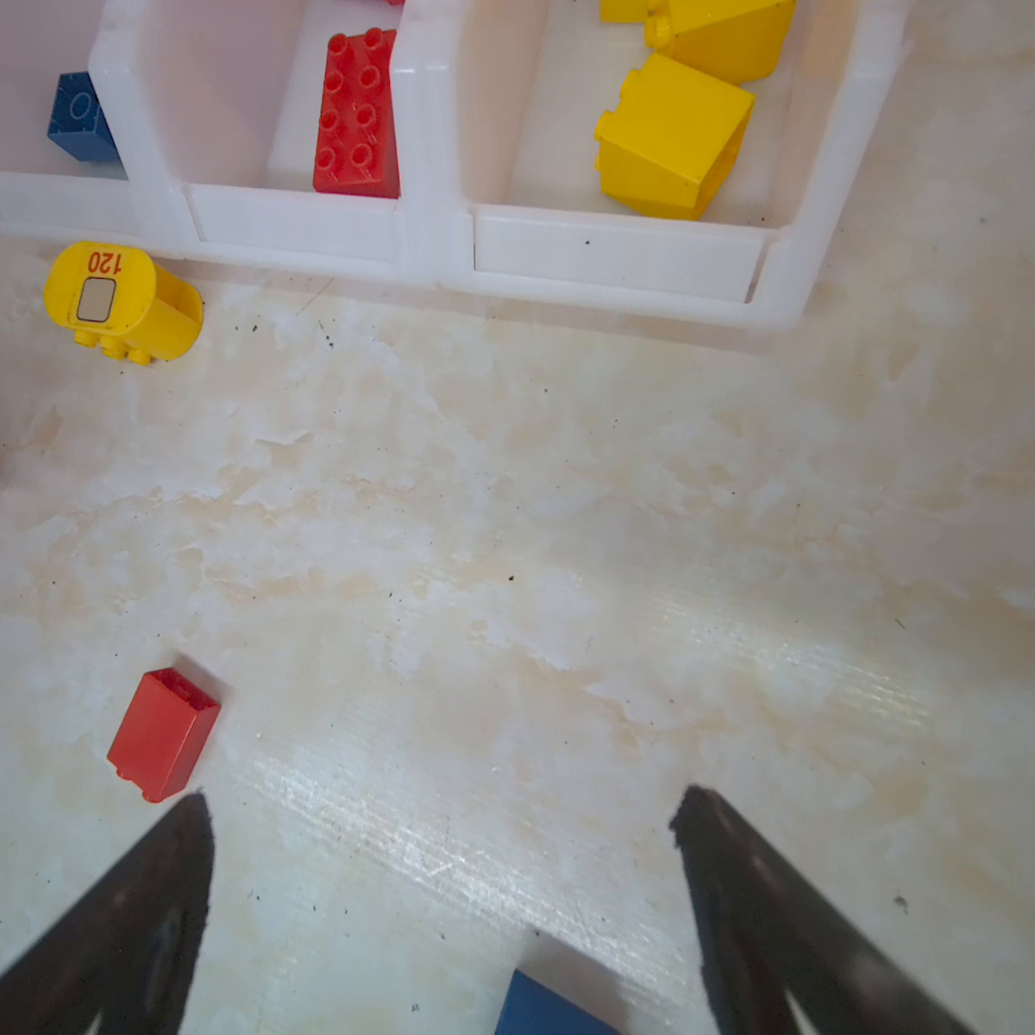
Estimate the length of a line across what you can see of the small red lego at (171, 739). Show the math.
Real size ≈ 3.6 cm
Edges: (123, 719), (200, 752)
Size in pixels = √((200 − 123)² + (752 − 719)²) = 84 px
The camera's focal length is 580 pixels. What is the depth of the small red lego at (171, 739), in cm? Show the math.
Distance from the camera = focal length × real size ÷ size in pixels = 580 × 3.6 ÷ 84 = 24.9 cm
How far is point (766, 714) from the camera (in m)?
0.194
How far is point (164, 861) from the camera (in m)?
0.079
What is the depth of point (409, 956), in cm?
21.6
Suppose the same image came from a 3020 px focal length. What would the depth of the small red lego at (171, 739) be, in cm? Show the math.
Distance from the camera = focal length × real size ÷ size in pixels = 3020 × 3.6 ÷ 84 = 129.4 cm
